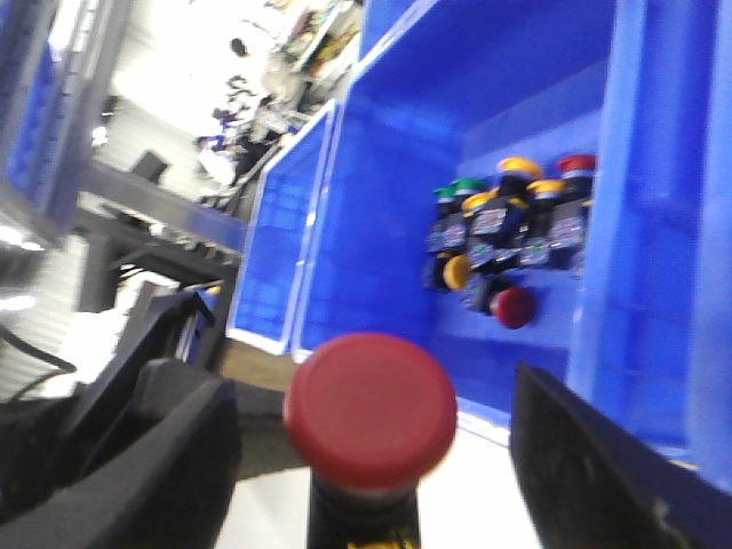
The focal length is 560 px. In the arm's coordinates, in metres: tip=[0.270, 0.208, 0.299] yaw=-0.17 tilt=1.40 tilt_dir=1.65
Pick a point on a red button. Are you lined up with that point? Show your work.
Red button: at (370, 403)
Where the gripper would land, going straight down: (377, 416)
Gap right in the image ~ -0.001 m
Gap up in the image ~ 0.003 m
Image right, in the arm's axes = (cos(yaw), sin(yaw)) = (cos(-0.17), sin(-0.17)) = (0.986, -0.169)
Image up, in the arm's axes = (-sin(yaw), cos(yaw)) = (0.169, 0.986)
Move = gap right * image right + gap up * image up = -0.001 * (0.986, -0.169) + 0.003 * (0.169, 0.986) = (0.000, 0.003) m
Target = tip + move = (0.270, 0.208) + (0.000, 0.003) = (0.270, 0.211) m
Length of the move = sqrt(0.000**2 + 0.003**2) = 0.003 m
Lined up (within 0.02 m)? 0.003 < 0.02, so yes
